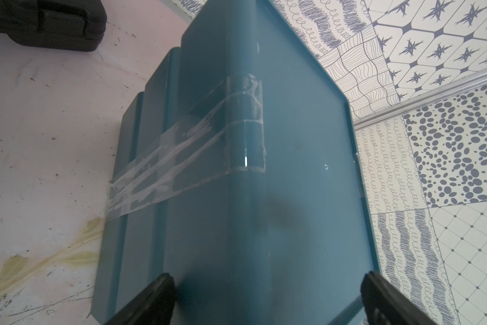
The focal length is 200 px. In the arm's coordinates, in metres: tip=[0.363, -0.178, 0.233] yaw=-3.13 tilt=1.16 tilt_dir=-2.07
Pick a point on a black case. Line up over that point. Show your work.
Black case: pixel (46, 23)
Spot straight below the gripper: (269, 283)
Offset right in the image ≈ -0.138 m
Offset up in the image ≈ 0.200 m
Image right, in the arm's axes = (cos(yaw), sin(yaw)) = (cos(-3.13), sin(-3.13)) = (-1.000, -0.012)
Image up, in the arm's axes = (-sin(yaw), cos(yaw)) = (0.012, -1.000)
Move = offset right × image right + offset up × image up = -0.138 × (-1.000, -0.012) + 0.200 × (0.012, -1.000) = (0.140, -0.198) m
Goal = tip + move = (0.363, -0.178) + (0.140, -0.198) = (0.503, -0.376) m
Length of the move = √(0.140² + (-0.198)²) = 0.242 m
Already lined up (within 0.02 m)? 0.242 ≥ 0.02, so no
